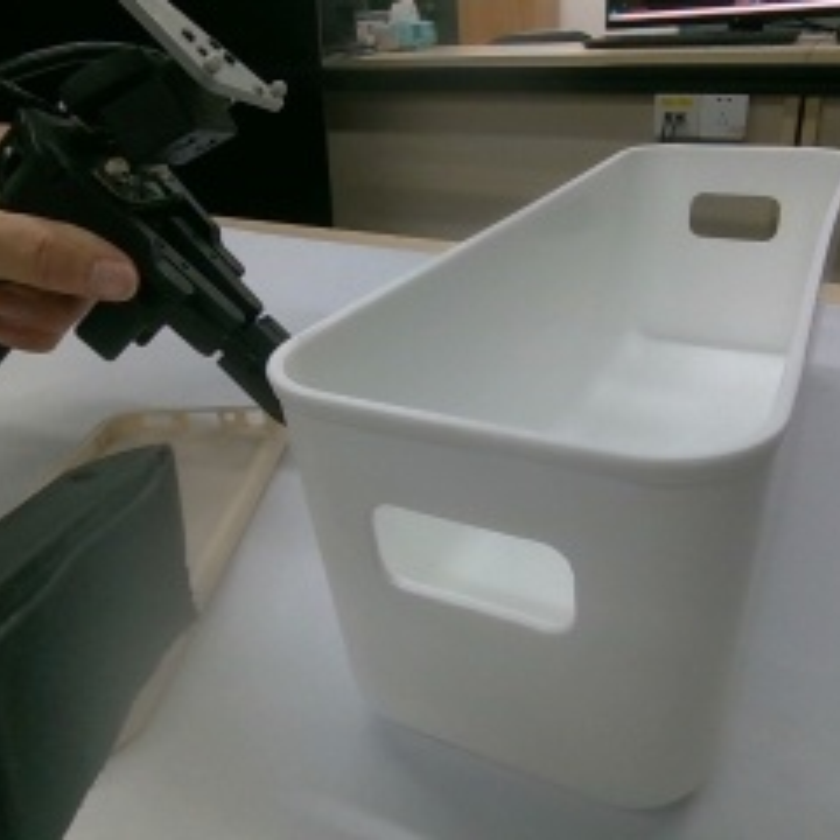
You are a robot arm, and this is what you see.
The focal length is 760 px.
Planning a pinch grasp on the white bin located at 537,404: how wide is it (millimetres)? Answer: My estimate is 93 mm.
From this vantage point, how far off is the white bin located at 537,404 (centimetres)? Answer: The camera is 29.2 cm from the white bin located at 537,404.
